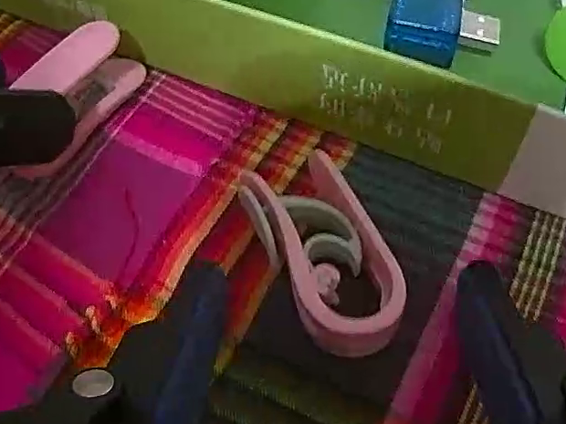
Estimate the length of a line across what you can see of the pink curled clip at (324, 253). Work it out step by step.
True size ≈ 2.0 cm
Edges: (290, 272), (374, 227)
Apparent size = sqrt((374 - 290)^2 + (272 - 227)^2) = 95 px
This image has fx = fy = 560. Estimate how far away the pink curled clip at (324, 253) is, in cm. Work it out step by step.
Distance = focal length * true size / apparent size = 560 * 2.0 / 95 = 11.8 cm
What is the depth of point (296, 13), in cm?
18.2
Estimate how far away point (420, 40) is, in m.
0.160
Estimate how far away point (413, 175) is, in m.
0.146
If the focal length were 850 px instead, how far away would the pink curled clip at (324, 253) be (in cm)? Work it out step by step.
Distance = focal length * true size / apparent size = 850 * 2.0 / 95 = 17.9 cm
